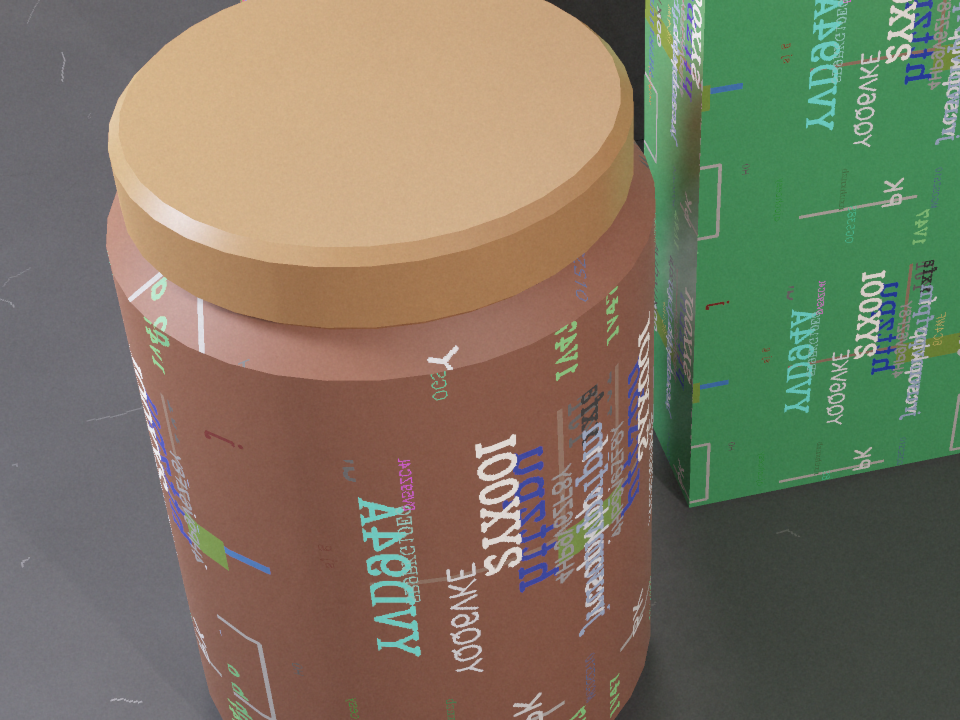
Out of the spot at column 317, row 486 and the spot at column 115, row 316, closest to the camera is the spot at column 317, row 486.
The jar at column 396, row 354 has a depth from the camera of 26.5cm.
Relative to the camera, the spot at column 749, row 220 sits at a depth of 34.6cm.
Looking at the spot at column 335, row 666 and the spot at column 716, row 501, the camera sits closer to the spot at column 335, row 666.
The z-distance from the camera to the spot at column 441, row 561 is 29.1cm.
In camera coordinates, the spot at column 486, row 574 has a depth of 29.5cm.
